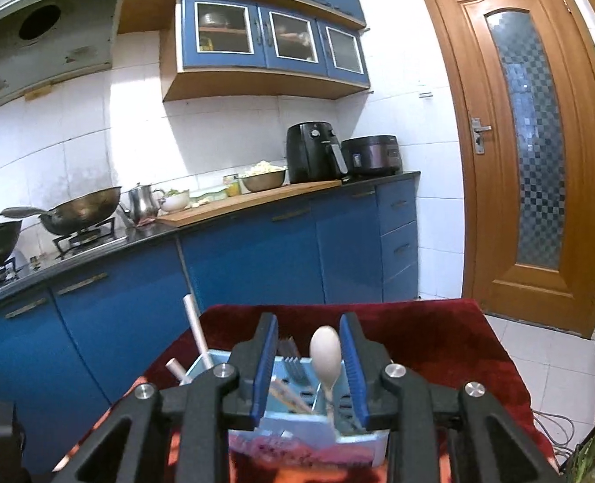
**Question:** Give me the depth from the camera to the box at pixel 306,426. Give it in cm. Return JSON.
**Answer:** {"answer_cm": 17.0}

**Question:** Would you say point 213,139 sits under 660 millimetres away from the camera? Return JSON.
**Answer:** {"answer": false}

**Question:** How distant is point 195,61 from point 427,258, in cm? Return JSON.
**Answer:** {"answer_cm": 152.4}

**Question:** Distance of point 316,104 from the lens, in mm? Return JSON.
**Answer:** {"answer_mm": 1525}

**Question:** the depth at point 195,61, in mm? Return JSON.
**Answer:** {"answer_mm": 771}

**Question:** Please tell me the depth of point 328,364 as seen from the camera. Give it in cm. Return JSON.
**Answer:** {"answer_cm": 21.1}

